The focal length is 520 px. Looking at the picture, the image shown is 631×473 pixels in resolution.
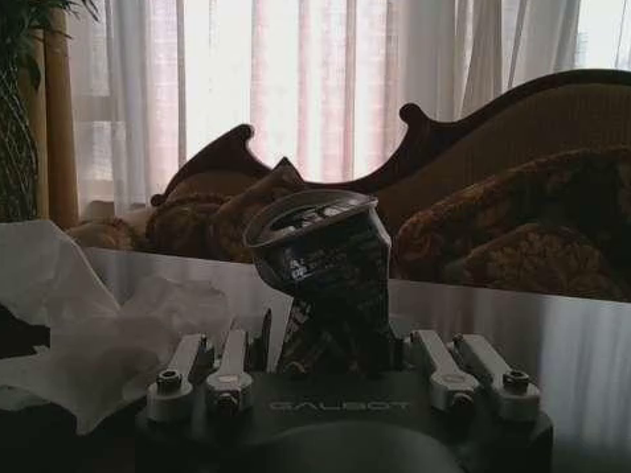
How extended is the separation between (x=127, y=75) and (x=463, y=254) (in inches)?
72.31

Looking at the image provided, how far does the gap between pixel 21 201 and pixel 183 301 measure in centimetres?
191.8

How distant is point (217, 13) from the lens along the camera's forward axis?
220.1cm

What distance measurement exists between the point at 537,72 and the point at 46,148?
7.192 ft

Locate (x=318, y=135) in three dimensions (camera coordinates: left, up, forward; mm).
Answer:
(-9, 439, 2223)

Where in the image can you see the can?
(323, 270)

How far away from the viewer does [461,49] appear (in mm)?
2024

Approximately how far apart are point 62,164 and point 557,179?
217.0cm

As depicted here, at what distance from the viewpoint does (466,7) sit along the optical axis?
1990 millimetres

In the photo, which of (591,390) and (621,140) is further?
(621,140)

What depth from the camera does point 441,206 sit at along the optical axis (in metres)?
1.372

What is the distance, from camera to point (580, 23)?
1.917m

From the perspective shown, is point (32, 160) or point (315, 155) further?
point (315, 155)

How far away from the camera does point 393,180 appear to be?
1602mm

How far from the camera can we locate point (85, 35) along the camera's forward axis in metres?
2.371

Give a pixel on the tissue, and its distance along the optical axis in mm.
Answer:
[80,330], 227 mm

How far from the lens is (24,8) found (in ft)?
5.592

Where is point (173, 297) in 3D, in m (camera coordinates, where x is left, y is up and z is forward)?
(0.071, -0.031, 0.259)

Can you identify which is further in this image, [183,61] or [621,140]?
[183,61]
